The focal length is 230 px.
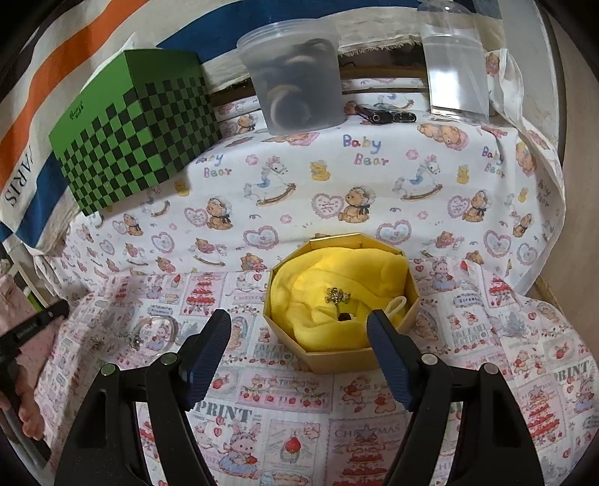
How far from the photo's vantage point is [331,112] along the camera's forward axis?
175 mm

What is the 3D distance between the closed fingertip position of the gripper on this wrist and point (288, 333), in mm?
38

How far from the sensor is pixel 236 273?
0.841 feet

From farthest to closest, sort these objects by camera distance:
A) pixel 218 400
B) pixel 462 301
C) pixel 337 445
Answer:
pixel 462 301 > pixel 218 400 > pixel 337 445

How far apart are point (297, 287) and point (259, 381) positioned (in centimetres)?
9.0

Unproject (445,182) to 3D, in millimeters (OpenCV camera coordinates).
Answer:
(130, -62, 169)

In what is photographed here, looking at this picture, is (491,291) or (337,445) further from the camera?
(491,291)

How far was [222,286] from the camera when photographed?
0.816 ft

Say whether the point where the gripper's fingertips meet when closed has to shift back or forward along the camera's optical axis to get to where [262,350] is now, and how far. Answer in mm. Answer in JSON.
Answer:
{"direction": "forward", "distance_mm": 57}

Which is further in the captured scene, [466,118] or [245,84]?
[245,84]

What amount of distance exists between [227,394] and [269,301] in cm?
8.8

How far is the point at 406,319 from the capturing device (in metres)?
0.140

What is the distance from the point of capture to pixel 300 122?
0.578 feet

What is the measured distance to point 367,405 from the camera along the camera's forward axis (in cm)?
13.1

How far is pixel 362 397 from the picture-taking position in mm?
137

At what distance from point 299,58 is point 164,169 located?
14.6 cm

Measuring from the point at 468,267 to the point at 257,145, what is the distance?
249 millimetres

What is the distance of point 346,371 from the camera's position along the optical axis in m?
0.154

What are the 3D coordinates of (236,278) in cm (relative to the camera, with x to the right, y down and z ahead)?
(-7.1, 3.0, 25.3)

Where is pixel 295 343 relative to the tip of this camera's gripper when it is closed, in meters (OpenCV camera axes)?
(-0.004, 0.025, 0.017)

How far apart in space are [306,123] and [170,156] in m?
0.123

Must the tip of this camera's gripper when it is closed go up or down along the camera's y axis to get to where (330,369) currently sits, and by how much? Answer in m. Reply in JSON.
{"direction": "down", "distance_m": 0.050}

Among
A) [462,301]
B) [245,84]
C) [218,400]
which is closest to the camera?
[218,400]

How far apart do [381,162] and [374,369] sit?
0.163 metres

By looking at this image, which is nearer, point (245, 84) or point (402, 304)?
point (402, 304)

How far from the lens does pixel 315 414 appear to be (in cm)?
13.4

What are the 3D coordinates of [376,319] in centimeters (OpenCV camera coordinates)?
(3.6, 3.2, 10.1)
